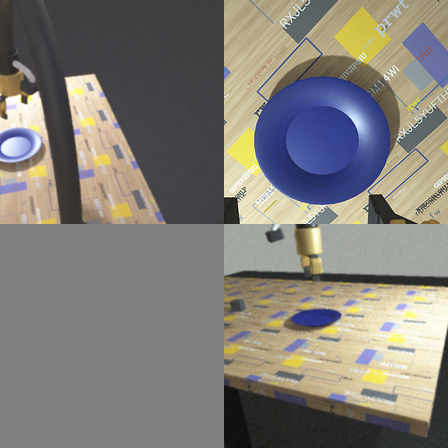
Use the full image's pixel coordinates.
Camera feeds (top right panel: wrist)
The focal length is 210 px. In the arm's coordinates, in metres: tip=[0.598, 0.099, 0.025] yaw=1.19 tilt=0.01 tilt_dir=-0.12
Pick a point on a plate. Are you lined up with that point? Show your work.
Plate: at (322, 140)
Going straight down, the gripper lands at: (312, 136)
Error right in the image ≈ 0.012 m
Error up in the image ≈ -0.005 m
Image right, in the arm's axes = (cos(yaw), sin(yaw)) = (cos(1.19), sin(1.19)) = (0.372, 0.928)
Image up, in the arm's axes = (-sin(yaw), cos(yaw)) = (-0.928, 0.372)
Move = error right × image right + error up × image up = 0.012 × (0.372, 0.928) + (-0.005) × (-0.928, 0.372) = (0.009, 0.009) m
Target = tip + move = (0.598, 0.099) + (0.009, 0.009) = (0.607, 0.108) m
Distance to move = √(0.009² + 0.009²) = 0.013 m
Lined up (within 0.02 m)? 0.013 < 0.02, so yes
